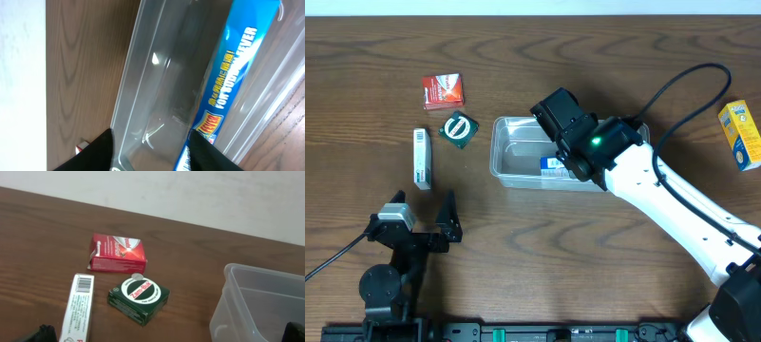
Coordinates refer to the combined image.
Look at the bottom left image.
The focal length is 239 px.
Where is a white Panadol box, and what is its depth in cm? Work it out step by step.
Position in the image: (74, 332)
Edges: (62, 327), (87, 331)
Size in the image = √((87 − 62)² + (331 − 327)²) = 25 px
Physical size ≈ 2.4 cm
Distance = focal length × physical size / size in the image = 239 × 2.4 / 25 = 22.9 cm
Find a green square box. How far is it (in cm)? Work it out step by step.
Position in the image: (139, 297)
Edges: (119, 285), (158, 310)
Size in the image = √((158 − 119)² + (310 − 285)²) = 46 px
Physical size ≈ 6.4 cm
Distance = focal length × physical size / size in the image = 239 × 6.4 / 46 = 33.3 cm
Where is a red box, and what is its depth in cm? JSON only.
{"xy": [117, 253], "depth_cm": 38.5}
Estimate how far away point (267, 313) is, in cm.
32.8
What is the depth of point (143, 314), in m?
0.305
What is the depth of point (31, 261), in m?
0.367
